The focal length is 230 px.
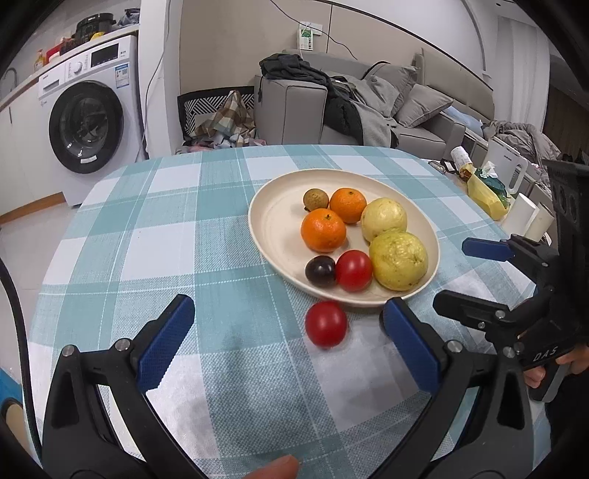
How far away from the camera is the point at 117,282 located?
160 millimetres

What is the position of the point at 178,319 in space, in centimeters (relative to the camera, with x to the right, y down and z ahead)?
(-5.1, 4.0, 9.0)

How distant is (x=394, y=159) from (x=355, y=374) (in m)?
0.427

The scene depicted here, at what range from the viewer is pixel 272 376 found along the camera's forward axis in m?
0.124

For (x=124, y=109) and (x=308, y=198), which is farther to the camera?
(x=124, y=109)

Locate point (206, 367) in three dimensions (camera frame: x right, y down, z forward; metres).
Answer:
(-0.054, 0.090, 0.123)

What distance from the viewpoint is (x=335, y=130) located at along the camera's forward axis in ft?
2.992

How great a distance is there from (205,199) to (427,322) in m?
0.270

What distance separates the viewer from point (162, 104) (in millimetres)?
778

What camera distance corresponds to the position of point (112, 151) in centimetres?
74.1

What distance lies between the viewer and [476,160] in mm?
869

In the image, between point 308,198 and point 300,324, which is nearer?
point 300,324

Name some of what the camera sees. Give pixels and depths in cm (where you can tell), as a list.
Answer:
- cream plate [280,206]: 24.8 cm
- washing machine [88,114]
- red tomato [353,270]: 16.2 cm
- grey sofa [338,136]: 93.0 cm
- yellow bag [485,192]
- dark plum [320,272]: 16.7 cm

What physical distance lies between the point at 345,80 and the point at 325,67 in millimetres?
307

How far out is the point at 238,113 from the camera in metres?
1.255

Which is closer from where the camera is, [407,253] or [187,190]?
[407,253]

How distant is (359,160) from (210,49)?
129.5 centimetres

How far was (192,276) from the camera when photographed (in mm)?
178
